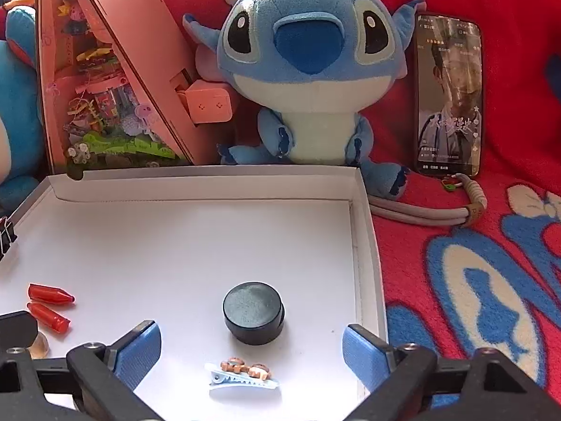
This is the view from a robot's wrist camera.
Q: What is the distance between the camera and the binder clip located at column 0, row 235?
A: Its depth is about 24.8 cm.
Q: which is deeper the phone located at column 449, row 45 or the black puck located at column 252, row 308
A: The phone is further away.
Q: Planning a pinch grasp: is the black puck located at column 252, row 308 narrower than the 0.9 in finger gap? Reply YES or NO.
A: NO
